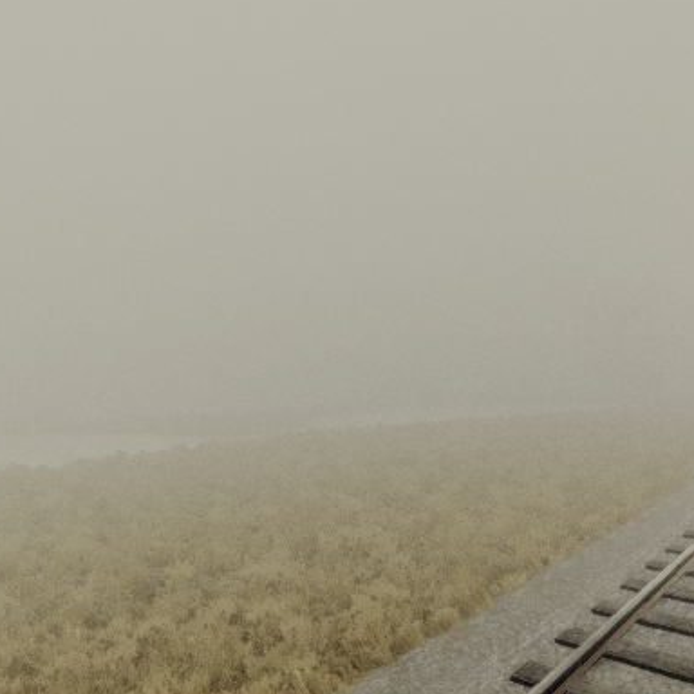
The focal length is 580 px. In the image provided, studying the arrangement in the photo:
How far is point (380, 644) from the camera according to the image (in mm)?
6885

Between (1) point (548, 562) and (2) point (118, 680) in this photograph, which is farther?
(1) point (548, 562)

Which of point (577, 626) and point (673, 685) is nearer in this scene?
point (673, 685)

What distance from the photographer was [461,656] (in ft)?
21.0

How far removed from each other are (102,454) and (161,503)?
20693 mm

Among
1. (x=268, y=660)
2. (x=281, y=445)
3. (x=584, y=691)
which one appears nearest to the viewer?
(x=584, y=691)

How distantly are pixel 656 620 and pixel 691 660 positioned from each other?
99 centimetres

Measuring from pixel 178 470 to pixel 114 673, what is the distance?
16868mm

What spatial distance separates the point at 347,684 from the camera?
6466 millimetres

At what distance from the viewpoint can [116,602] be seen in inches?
364

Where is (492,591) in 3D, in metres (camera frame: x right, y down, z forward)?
(2.38, 4.06, 9.04)

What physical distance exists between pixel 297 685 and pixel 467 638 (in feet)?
7.11

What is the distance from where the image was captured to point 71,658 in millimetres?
6842

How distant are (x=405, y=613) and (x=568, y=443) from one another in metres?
19.4

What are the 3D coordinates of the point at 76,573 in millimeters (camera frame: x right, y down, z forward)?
(-5307, 4530, 10975)

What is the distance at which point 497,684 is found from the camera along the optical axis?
553 cm

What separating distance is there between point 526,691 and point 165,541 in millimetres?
9706

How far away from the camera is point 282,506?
16.2 metres

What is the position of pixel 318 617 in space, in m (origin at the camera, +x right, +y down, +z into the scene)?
(-0.42, 4.11, 8.29)

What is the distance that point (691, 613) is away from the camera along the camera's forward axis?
6990mm

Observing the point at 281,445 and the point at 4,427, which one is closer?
the point at 281,445

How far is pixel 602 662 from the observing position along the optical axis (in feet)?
19.2

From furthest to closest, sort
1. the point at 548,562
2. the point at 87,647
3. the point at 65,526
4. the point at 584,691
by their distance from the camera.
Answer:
the point at 65,526 > the point at 548,562 > the point at 87,647 > the point at 584,691
